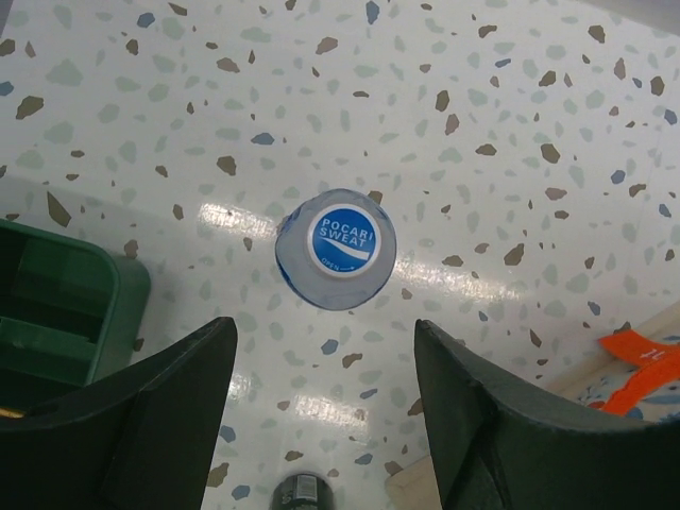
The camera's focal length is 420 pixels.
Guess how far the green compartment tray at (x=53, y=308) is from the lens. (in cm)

33.5 centimetres

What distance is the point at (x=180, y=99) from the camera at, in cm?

35.9 centimetres

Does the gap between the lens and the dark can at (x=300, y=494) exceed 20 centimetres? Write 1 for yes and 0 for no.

1

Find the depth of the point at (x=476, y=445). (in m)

0.082 metres

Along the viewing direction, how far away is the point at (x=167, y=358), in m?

0.101 metres

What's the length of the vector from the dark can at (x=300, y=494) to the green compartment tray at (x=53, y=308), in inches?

9.8 inches

